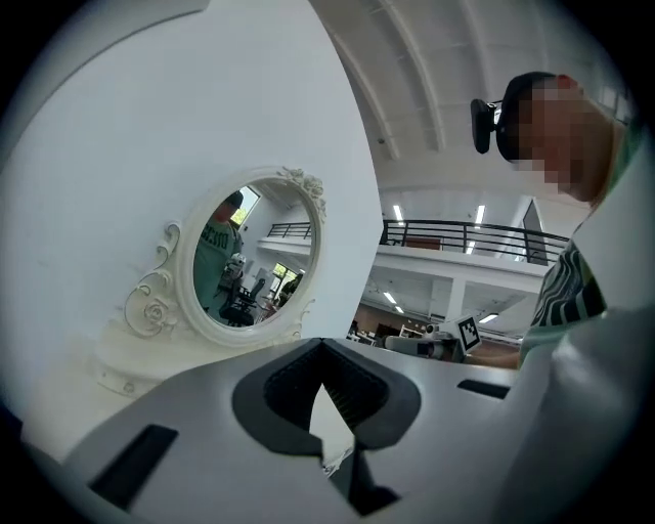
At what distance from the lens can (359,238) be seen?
1.011 meters

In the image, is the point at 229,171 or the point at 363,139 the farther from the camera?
the point at 363,139

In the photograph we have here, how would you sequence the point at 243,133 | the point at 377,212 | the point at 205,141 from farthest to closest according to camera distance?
the point at 377,212 → the point at 243,133 → the point at 205,141

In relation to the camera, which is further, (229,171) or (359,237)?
(359,237)

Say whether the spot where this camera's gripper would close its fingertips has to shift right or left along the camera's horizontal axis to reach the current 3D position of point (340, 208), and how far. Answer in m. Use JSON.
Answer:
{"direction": "right", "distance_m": 0.066}

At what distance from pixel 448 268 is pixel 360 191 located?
2677 millimetres

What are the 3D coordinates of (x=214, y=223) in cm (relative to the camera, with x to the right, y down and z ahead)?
(-31.7, -11.2, 37.6)

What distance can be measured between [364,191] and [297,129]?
0.636m

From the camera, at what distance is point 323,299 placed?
0.777 meters

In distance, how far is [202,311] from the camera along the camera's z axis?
354 mm

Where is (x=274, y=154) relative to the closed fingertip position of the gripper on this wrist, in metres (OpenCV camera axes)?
(-0.184, -0.428, 0.343)

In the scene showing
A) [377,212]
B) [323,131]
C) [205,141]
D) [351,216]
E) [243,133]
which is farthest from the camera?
[377,212]

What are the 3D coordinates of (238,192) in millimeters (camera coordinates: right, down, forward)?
(-262, -211, 406)

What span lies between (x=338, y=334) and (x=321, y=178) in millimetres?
948

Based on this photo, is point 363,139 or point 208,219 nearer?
point 208,219

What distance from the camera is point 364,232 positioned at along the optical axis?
106.7cm

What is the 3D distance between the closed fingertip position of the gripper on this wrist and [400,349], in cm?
19.2

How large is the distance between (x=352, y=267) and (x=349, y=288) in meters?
0.139

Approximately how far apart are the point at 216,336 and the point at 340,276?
0.655 meters

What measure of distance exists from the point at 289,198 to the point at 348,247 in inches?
18.14

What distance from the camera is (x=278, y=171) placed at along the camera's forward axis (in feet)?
1.528

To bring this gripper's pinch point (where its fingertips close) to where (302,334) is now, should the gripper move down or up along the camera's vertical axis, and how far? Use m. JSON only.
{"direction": "down", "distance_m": 0.286}

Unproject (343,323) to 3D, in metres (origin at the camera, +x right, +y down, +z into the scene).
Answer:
(0.121, 0.430, 1.036)

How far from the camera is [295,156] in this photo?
1.684 ft

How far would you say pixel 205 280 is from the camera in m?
0.382

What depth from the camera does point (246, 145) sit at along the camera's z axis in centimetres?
37.8

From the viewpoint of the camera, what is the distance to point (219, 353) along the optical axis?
39.8 centimetres
